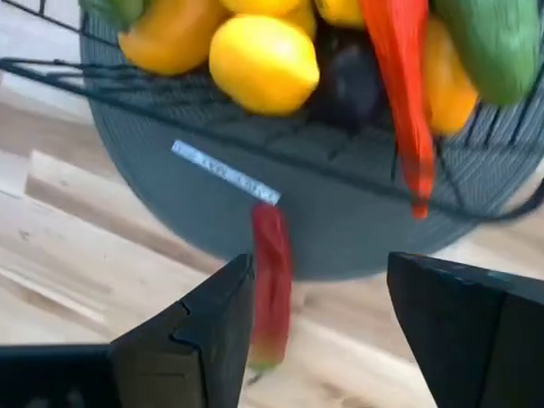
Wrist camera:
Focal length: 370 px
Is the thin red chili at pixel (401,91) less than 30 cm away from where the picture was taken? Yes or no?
yes

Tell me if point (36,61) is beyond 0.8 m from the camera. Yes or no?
no

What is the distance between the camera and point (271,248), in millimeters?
Roughly 262 mm from the viewpoint.

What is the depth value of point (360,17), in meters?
0.204 m.

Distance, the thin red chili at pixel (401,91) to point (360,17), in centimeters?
I get 5.0 cm.

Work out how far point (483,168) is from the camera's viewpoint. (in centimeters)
About 25.1 cm from the camera.

